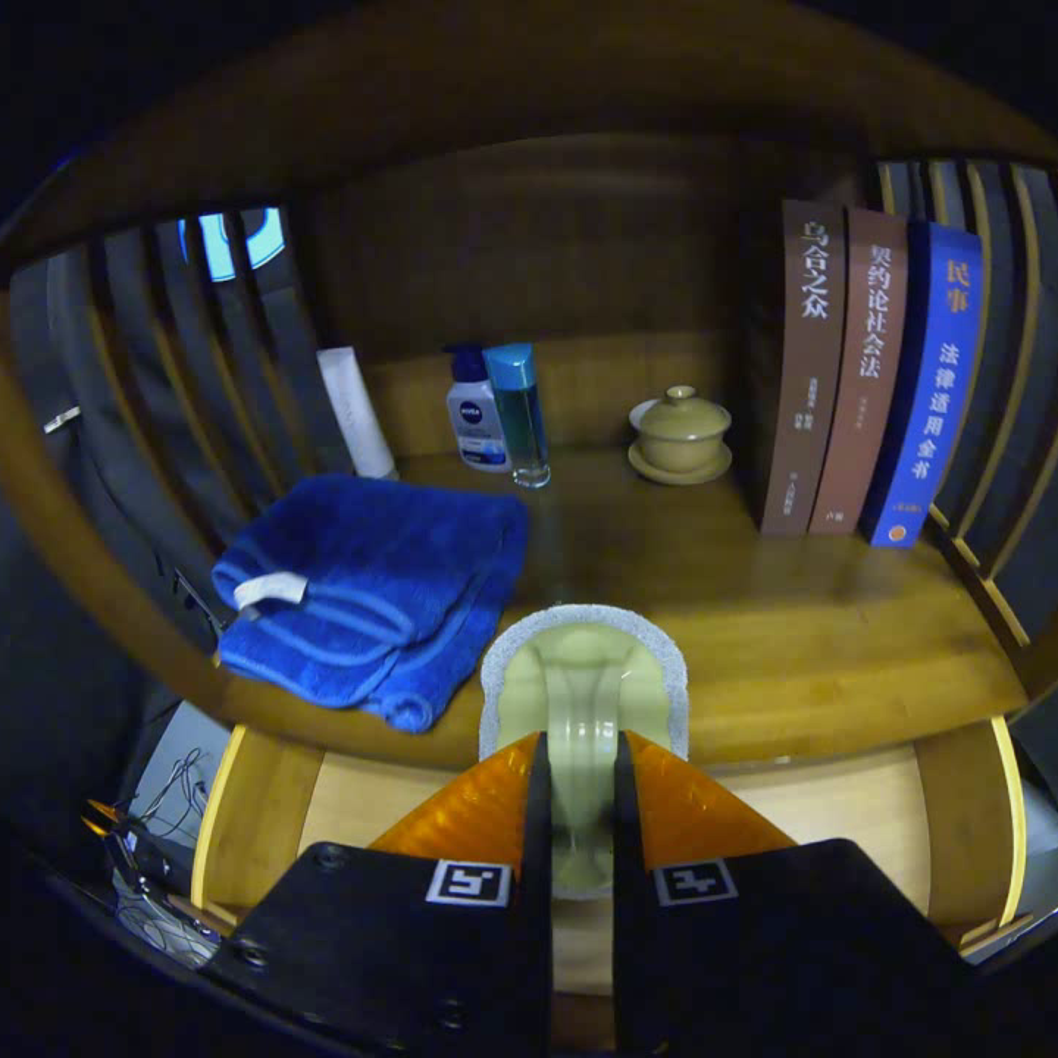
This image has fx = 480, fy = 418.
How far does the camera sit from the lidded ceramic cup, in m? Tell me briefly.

Roughly 0.351 meters.

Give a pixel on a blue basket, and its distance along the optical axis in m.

I don't see a blue basket.

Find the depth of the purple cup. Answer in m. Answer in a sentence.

This photo doesn't show any purple cup.

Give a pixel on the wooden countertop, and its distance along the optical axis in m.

(808, 647), 0.253 meters

